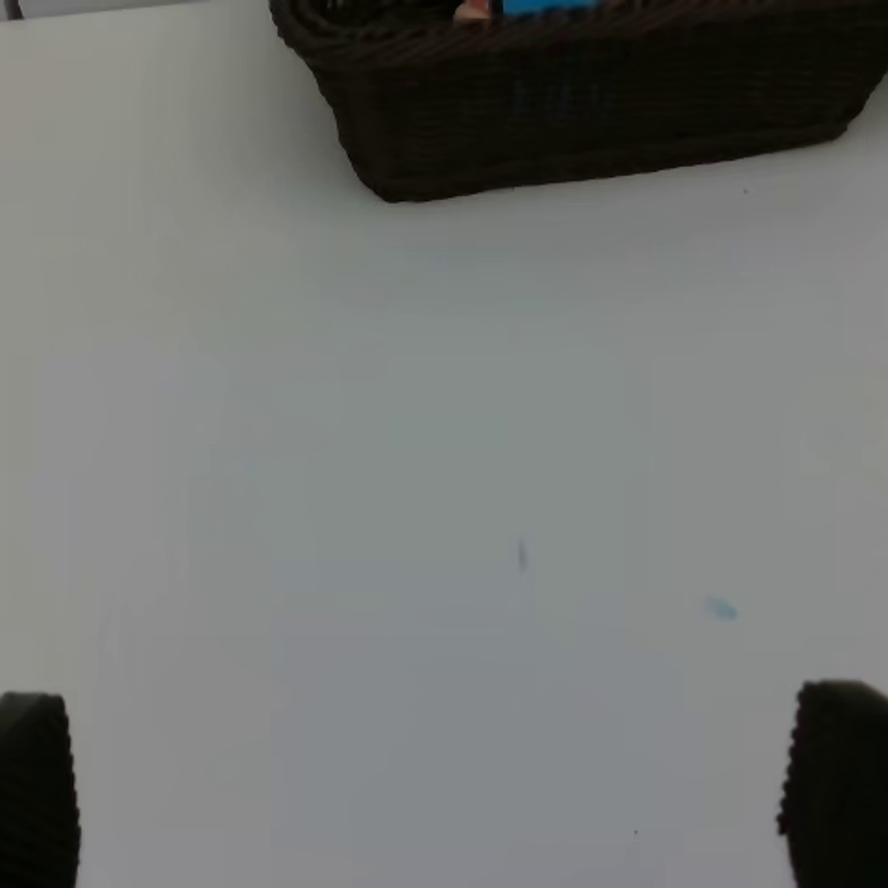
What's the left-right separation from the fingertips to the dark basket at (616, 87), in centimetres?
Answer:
8.6 to the right
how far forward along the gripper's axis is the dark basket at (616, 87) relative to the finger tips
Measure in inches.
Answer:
14.5
